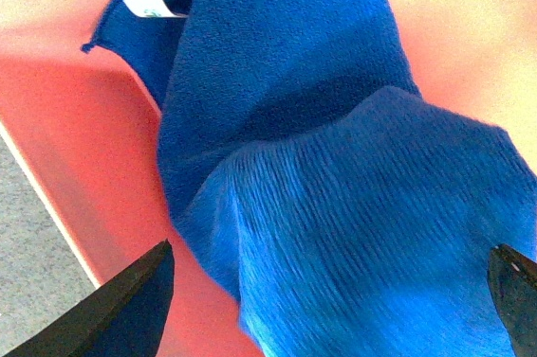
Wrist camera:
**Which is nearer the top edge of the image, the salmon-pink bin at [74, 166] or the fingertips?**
the salmon-pink bin at [74, 166]

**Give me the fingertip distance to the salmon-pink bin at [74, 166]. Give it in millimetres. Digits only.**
122

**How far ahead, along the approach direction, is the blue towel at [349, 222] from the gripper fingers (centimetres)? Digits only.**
1.5

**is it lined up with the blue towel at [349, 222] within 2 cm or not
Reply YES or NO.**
YES

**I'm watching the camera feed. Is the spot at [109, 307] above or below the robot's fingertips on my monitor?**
below

